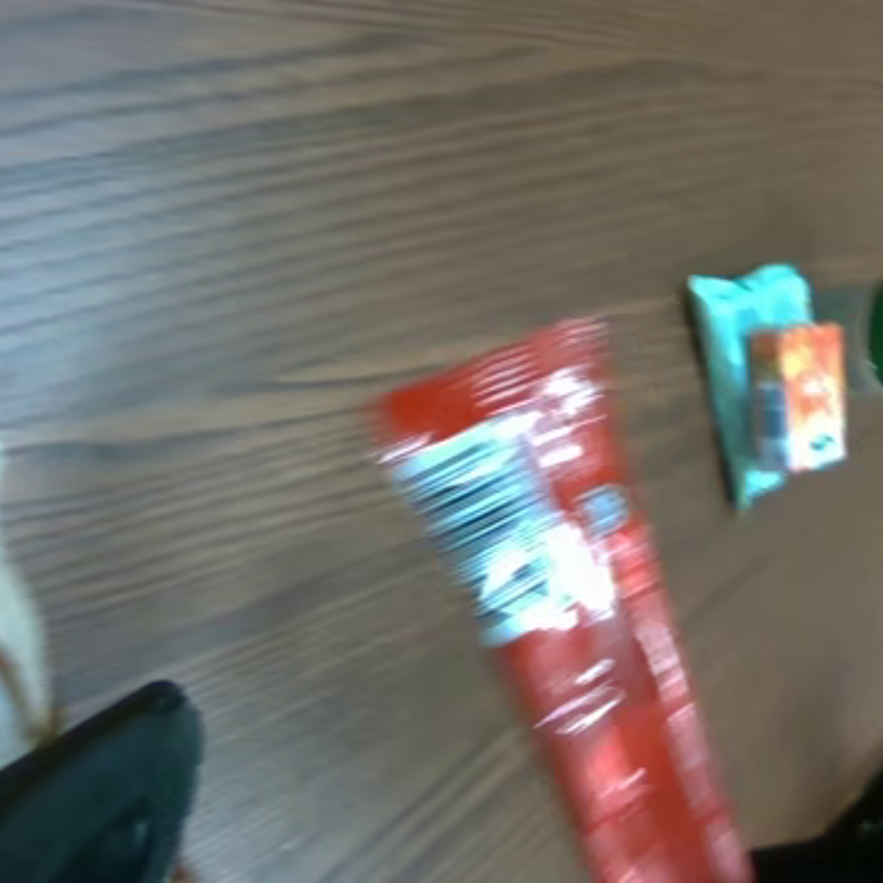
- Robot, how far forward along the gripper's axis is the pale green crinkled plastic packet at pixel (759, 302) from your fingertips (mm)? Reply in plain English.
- The gripper's remaining advance to be level with the pale green crinkled plastic packet at pixel (759, 302) is 345 millimetres.
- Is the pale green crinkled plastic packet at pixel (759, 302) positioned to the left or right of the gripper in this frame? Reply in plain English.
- Relative to my fingers, the pale green crinkled plastic packet at pixel (759, 302) is on my right.
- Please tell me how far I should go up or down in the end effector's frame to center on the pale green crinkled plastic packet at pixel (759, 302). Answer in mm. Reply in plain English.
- The up/down offset of the pale green crinkled plastic packet at pixel (759, 302) from the tool axis, in the gripper's frame, is 48 millimetres down.
